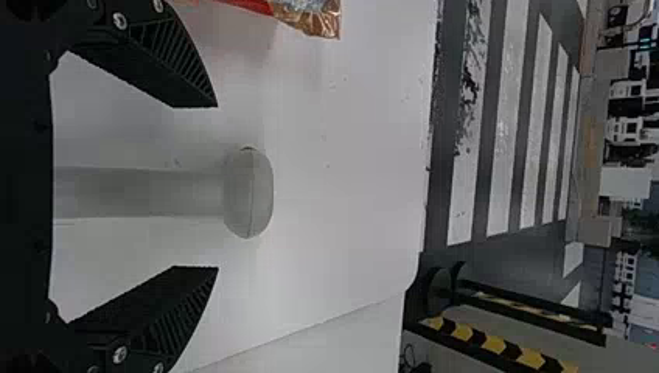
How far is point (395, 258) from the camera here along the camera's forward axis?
0.500 meters

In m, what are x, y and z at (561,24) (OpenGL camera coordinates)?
(2.786, 1.978, -4.104)

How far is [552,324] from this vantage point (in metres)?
1.742

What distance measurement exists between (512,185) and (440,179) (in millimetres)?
1463

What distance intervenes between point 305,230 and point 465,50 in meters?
2.335

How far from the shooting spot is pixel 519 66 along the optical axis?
3.120 m

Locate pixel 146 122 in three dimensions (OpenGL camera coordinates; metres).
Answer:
(-0.139, 0.047, -0.247)

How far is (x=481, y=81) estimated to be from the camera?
2511 millimetres

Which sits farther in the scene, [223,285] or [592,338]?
[592,338]

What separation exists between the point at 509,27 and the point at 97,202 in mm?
3375

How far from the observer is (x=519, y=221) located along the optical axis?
11.522 feet

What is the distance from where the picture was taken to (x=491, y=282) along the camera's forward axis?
303.3 cm

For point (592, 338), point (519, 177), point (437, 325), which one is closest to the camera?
point (592, 338)

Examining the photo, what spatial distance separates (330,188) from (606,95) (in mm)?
7957

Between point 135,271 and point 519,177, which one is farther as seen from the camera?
point 519,177

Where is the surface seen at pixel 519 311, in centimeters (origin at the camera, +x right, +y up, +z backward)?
(103.2, -70.7, -186.8)

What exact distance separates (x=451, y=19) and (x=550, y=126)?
2.811 meters

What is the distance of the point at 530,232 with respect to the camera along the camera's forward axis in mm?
3848

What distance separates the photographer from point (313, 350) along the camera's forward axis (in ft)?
1.355

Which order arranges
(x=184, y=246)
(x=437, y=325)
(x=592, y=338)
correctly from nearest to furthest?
(x=184, y=246) < (x=592, y=338) < (x=437, y=325)

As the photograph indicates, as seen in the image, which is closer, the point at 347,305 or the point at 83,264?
the point at 83,264

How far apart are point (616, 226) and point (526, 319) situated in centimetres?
654.1

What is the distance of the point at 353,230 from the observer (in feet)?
1.398
